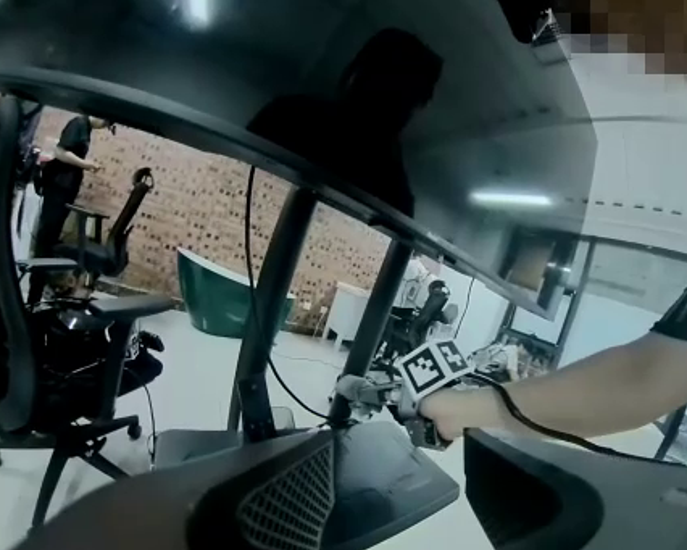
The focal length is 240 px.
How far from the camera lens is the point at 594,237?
7.590ft

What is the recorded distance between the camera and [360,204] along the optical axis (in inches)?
10.43

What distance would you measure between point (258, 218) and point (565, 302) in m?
4.058

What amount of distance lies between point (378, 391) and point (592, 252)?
3.871m

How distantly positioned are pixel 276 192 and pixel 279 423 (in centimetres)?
291.2

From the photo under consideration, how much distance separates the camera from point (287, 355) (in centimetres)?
240.5

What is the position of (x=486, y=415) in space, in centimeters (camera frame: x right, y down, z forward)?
(17.3, 17.5, 23.6)

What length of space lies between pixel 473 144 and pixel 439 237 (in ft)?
0.505

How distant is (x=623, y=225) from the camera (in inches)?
73.48

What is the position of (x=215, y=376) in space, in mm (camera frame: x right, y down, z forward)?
(-933, 676, 1599)

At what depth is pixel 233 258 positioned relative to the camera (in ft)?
9.149

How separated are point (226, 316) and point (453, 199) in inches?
96.00

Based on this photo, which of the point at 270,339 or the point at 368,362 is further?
the point at 368,362

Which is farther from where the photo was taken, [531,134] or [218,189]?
[218,189]

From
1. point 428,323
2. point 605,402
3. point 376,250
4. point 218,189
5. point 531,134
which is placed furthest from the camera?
point 376,250

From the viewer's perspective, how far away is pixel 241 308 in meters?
2.366

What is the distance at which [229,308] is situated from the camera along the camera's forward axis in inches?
91.46

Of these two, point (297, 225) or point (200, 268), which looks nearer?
point (297, 225)

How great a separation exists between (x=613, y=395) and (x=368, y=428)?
0.457 m

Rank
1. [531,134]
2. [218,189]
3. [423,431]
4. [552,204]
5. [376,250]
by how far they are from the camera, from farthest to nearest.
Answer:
1. [376,250]
2. [218,189]
3. [552,204]
4. [531,134]
5. [423,431]

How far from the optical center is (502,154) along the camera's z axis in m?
0.336

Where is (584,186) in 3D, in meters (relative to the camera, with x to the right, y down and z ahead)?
(0.719, -0.320, 0.522)

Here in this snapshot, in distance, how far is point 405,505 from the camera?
263mm
